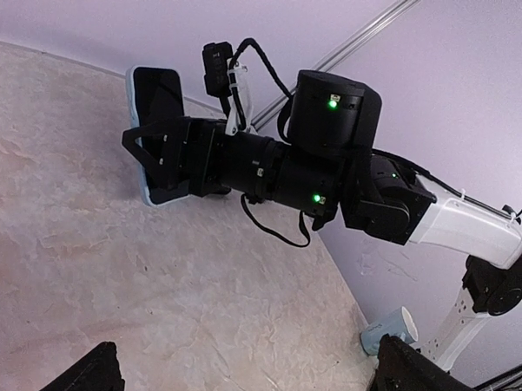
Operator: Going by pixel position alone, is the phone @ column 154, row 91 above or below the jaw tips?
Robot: above
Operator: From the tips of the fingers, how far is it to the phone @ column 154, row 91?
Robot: 281 mm
